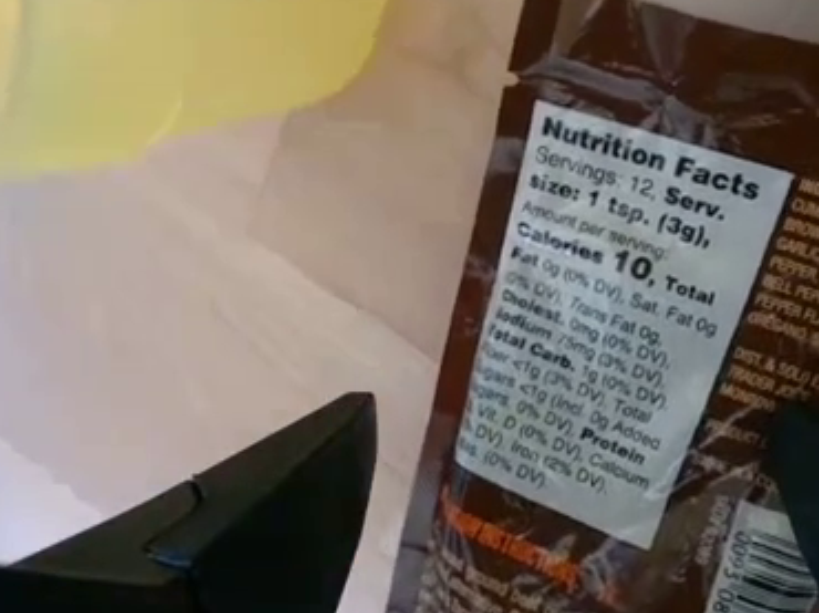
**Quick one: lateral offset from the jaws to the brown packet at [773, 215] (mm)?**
27 mm to the right or so.

